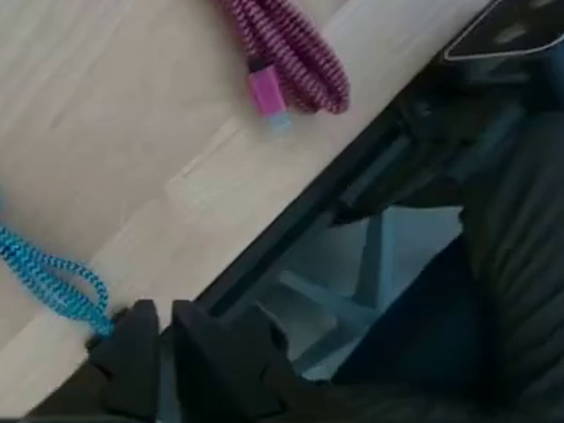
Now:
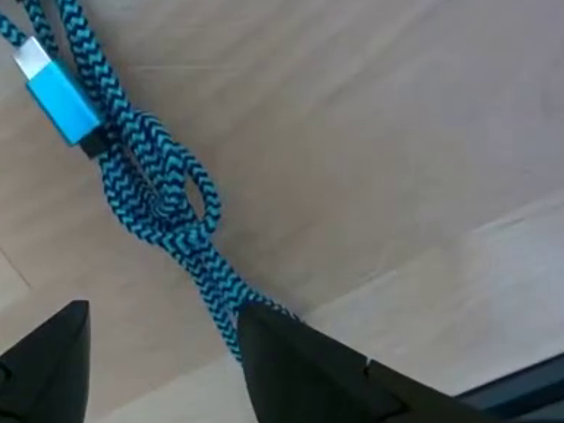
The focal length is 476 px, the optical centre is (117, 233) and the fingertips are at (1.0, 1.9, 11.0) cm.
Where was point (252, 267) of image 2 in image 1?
[42, 239]
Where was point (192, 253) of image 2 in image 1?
out of view
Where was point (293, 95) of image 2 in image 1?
[36, 120]
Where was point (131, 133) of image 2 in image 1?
out of view
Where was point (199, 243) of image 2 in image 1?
out of view
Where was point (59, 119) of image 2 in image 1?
out of view
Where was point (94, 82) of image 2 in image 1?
out of view
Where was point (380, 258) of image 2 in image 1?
[120, 211]
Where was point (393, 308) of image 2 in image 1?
[140, 243]
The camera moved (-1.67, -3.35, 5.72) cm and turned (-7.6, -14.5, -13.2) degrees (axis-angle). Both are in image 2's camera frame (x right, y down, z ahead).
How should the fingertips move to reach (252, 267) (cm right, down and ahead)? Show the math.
Same point in image 1: (42, 239)
Lens distortion: small
Corrected for the turn = (42, 239) rotated by (7.6, 14.5, 13.2) degrees = (170, 173)
Disparity in y = 173 − 267 = -94 px
Pixels from centre = 173 − 233 = -60 px
Depth = (focal length × move down − pixels from centre × move ahead) ÷ disparity = (476 × (-3.35) − (-60) × 5.72) ÷ (-94) = (-1594.6 − (-343.2)) ÷ (-94) = -1251.4 ÷ (-94) = 13.3 cm
Right of the camera = (x − centre x) × depth ÷ focal length = (252 − 117) × 13.3 ÷ 476 = 3.8 cm
Down from the camera = (y − centre y) × depth ÷ focal length = (267 − 233) × 13.3 ÷ 476 = 1.0 cm
Offset = (right, down, depth) − fingertips = (3.8, 1.0, 13.3) − (1.0, 1.9, 11.0) = (2.8, -0.9, 2.3) cm
Would the fingertips close on that exact spot? no
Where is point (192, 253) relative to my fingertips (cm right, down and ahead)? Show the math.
Same point in image 1: out of view, so can't triangulate
Depth ≈ 12.3 cm
Right of the camera = (x − centre x) × depth ÷ focal length = (192 − 117) × 12.3 ÷ 476 = 1.9 cm
Down from the camera = (y − centre y) × depth ÷ focal length = (253 − 233) × 12.3 ÷ 476 = 0.5 cm
Offset = (right, down, depth) − fingertips = (1.9, 0.5, 12.3) − (1.0, 1.9, 11.0) = (0.9, -1.4, 1.3) cm
Would the fingertips close on that exact spot? no
